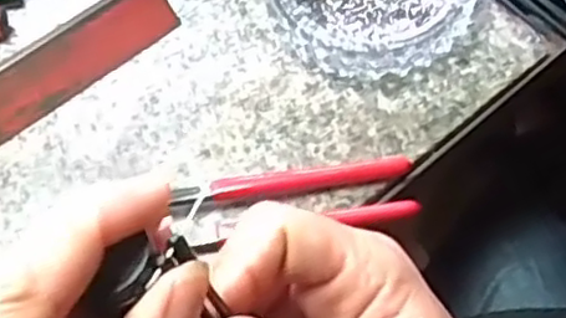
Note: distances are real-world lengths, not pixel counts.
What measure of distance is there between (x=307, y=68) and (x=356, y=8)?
50 millimetres

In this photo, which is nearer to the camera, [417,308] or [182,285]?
[182,285]

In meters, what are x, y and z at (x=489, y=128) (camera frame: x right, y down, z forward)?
(0.293, -0.043, 1.095)

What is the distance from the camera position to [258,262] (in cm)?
21.2

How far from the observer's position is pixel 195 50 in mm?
483

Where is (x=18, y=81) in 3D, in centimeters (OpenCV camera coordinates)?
(-15.3, -4.5, 45.9)

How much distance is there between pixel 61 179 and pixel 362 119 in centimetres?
17.4

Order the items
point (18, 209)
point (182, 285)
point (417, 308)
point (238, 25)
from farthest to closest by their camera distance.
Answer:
1. point (238, 25)
2. point (18, 209)
3. point (417, 308)
4. point (182, 285)

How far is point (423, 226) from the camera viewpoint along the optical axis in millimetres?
1112

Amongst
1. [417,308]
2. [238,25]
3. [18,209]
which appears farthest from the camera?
[238,25]

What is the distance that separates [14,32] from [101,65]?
0.069 m

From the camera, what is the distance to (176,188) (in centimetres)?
43.9

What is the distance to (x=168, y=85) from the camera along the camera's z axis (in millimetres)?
473

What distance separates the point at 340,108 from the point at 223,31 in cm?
9.3

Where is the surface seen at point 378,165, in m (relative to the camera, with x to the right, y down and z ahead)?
(0.053, 0.004, 0.434)

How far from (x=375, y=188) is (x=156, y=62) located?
157mm

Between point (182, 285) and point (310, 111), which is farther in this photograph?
point (310, 111)

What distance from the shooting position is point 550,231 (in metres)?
0.570

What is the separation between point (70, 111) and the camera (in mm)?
469

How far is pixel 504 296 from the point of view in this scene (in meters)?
0.538

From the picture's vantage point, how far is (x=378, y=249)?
22.7 centimetres

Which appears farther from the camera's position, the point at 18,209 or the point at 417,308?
the point at 18,209

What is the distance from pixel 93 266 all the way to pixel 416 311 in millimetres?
101
